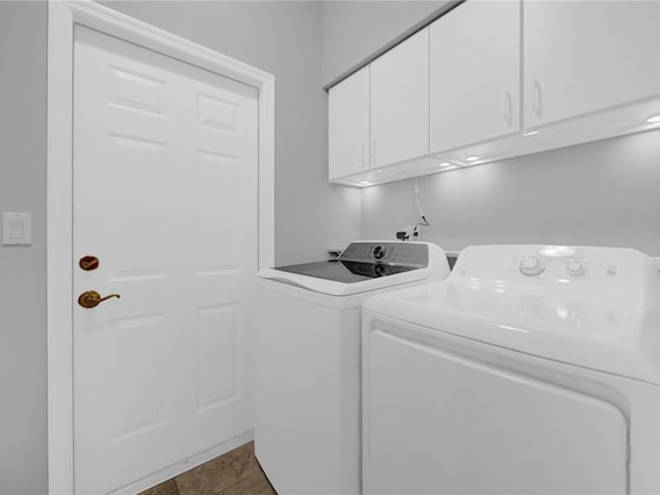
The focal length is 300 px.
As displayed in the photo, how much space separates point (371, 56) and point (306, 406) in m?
1.86

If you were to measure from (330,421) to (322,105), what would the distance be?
1.97 metres

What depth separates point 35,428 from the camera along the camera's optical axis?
1.29m

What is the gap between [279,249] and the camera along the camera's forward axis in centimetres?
199

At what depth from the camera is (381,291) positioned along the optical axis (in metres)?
1.12

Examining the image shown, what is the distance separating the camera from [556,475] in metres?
0.59

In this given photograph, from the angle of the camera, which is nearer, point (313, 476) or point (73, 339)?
point (313, 476)

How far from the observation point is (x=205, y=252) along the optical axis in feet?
5.76

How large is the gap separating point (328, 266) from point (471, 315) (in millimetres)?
887

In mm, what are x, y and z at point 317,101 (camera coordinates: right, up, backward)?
(-80, 1028, -2155)

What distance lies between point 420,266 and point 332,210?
1.03 m

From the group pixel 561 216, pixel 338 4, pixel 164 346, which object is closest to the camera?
pixel 561 216

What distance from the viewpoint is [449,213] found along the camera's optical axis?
5.91 feet

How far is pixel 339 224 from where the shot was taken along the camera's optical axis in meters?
2.29

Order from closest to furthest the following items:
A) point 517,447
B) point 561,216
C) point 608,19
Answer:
1. point 517,447
2. point 608,19
3. point 561,216

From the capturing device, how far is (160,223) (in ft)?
5.32

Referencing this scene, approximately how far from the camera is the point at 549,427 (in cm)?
60

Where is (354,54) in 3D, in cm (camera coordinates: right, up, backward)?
(16, 120, -188)

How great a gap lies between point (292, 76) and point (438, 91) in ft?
3.46

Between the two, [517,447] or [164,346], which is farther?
[164,346]

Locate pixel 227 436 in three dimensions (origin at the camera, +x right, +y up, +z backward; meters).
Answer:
(-0.59, -1.10, -1.80)

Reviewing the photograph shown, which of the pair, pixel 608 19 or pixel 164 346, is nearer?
pixel 608 19

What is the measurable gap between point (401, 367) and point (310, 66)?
2.06 m
